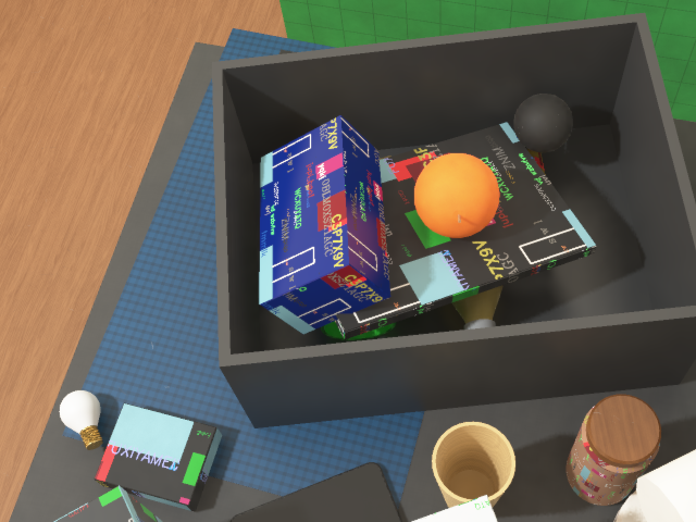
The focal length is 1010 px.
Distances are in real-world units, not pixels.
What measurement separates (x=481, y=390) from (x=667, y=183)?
24.5 cm

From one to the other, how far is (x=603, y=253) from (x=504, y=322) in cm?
12.4

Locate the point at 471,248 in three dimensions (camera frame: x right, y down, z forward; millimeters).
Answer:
(111, -11, 908)

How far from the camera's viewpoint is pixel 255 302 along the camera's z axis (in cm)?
98.5

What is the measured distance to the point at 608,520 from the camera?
0.894 metres

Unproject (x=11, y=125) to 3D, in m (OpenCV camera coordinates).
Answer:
(-0.698, -0.281, 2.111)

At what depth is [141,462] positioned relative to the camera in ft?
3.033

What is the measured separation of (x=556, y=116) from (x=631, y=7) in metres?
0.449

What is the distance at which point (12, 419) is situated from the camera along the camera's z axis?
1.826 m

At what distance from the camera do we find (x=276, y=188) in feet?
2.972

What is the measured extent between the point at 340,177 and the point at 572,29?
0.854 feet

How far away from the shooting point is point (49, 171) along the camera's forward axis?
6.735 ft

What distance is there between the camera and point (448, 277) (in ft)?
2.910

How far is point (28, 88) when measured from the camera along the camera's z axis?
7.050 ft

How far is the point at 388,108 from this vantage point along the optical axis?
1.011m

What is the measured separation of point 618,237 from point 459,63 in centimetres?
23.8

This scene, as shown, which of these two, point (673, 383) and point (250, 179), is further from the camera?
point (250, 179)

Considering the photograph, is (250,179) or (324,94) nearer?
(324,94)

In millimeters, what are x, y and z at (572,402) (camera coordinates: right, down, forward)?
(210, 133, 944)

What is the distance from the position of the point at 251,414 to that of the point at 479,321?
0.225 metres
